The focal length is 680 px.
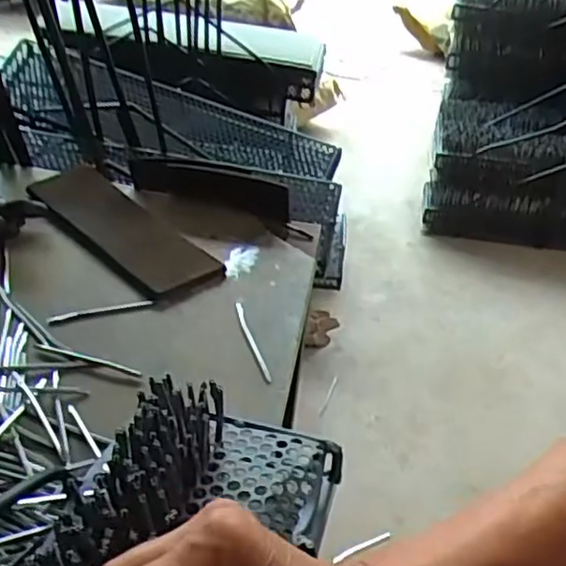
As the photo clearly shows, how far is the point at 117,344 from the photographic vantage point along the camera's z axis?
0.614m

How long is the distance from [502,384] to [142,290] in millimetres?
858

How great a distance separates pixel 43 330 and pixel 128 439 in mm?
270

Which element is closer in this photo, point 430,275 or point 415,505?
point 415,505

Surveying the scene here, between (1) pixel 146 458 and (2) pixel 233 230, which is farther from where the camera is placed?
(2) pixel 233 230

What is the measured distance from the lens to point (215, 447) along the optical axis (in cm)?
45.1

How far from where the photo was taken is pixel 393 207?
179.5cm

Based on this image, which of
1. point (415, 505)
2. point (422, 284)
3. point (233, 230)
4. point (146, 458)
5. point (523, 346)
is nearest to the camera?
point (146, 458)

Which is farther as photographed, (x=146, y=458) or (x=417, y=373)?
(x=417, y=373)

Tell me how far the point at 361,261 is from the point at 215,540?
1350 millimetres

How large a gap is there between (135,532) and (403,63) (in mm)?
2410

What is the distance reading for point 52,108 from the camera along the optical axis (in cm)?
115.4

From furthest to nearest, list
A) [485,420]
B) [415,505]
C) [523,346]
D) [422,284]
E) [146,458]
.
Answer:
[422,284] → [523,346] → [485,420] → [415,505] → [146,458]

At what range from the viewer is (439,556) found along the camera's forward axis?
28.5 cm

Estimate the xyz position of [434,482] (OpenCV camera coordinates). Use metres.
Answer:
(0.254, 0.334, 1.138)

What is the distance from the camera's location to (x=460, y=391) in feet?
4.188

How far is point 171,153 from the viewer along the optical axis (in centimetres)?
105.4

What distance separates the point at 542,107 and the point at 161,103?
3.209ft

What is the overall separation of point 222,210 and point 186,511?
0.435 metres

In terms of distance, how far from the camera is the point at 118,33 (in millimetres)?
1452

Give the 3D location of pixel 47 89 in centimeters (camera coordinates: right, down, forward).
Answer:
(-39.1, -32.1, 114.2)

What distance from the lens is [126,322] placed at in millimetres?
643

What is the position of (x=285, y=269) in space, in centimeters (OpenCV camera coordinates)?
(0.3, -1.4, 72.6)
